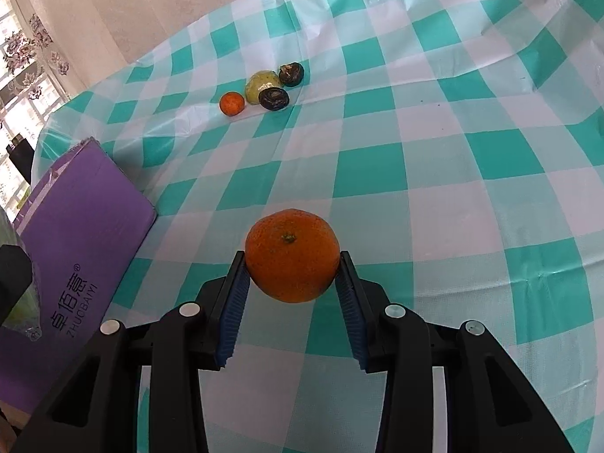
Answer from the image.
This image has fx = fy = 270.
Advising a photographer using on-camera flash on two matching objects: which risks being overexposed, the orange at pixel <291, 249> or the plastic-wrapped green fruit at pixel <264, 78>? the orange
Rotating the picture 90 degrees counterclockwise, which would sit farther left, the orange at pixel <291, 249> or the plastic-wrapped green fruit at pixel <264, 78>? the plastic-wrapped green fruit
